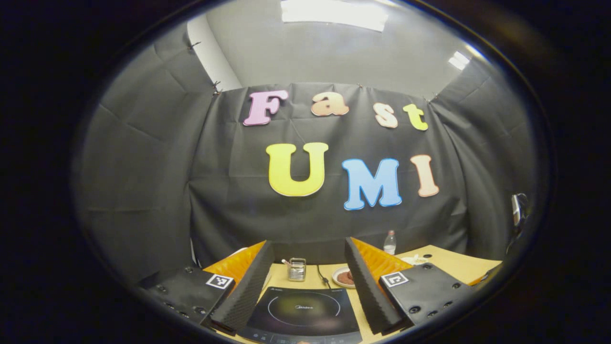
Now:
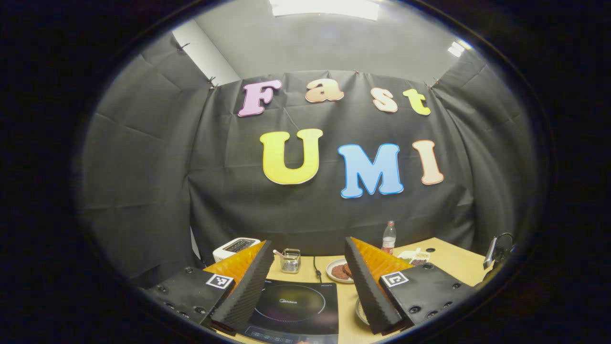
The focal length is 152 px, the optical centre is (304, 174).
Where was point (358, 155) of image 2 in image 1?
[361, 169]
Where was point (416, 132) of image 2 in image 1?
[414, 147]
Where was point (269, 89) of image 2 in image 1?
[275, 99]
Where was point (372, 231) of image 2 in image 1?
[373, 239]
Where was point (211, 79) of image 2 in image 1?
[215, 84]
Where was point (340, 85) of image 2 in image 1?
[344, 99]
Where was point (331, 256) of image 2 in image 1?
[335, 264]
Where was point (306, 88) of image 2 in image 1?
[312, 100]
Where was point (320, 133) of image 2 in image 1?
[325, 147]
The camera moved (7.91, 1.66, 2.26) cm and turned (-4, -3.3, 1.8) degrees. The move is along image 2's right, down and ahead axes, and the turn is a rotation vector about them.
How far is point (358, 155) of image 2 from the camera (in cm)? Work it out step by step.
Same point in image 1: (361, 169)
Lens distortion: small
Corrected for the turn = (361, 169) rotated by (4, 3.3, -1.8) degrees = (371, 156)
Parallax in x = 371 - 358 = 13 px
Pixels from centre = 371 - 304 = 67 px
Depth = (focal length * move right - pixels from centre * move ahead) / parallax = (152 * 7.91 - 67 * 2.26) / 13 = (1202.32 - 151.42) / 13 = 1050.9 / 13 = 80.8 cm
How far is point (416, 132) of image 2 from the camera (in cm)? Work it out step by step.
Same point in image 1: (414, 147)
Lens distortion: too large to triangulate
Depth by eye ~ 80.5 cm
